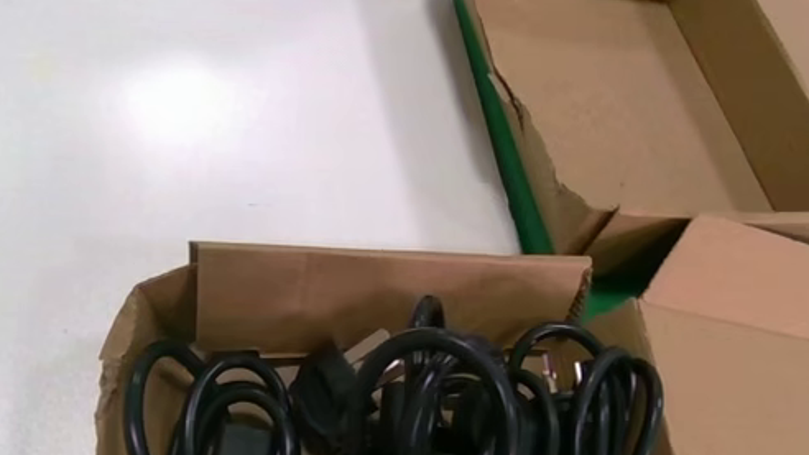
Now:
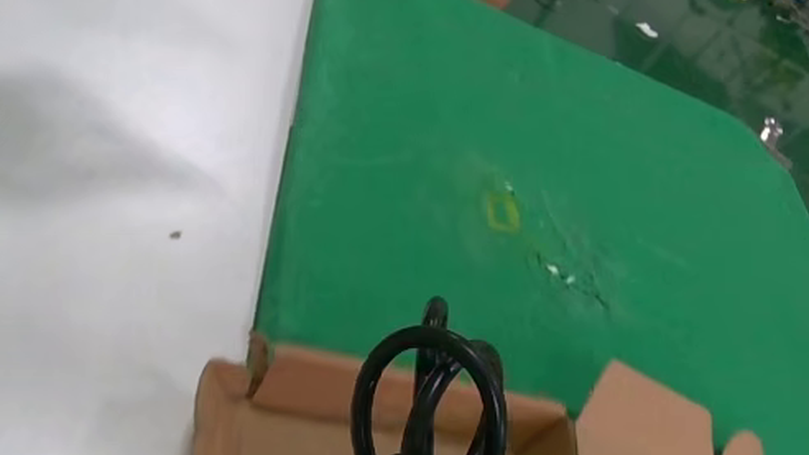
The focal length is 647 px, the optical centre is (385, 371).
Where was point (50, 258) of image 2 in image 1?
out of view
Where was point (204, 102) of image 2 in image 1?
out of view
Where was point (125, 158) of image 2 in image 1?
out of view
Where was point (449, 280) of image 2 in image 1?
out of view
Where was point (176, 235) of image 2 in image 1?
out of view
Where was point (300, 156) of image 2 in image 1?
out of view
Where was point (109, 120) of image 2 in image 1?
out of view
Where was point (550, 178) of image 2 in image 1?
out of view
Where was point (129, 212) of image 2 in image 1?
out of view
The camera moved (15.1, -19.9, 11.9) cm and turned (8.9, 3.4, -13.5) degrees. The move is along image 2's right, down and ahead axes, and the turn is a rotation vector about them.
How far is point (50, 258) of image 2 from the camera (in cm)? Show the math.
In image 1: out of view, so can't triangulate
Depth ~ 35.5 cm
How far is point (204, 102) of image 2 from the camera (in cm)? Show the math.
In image 1: out of view, so can't triangulate
Depth ~ 45.7 cm
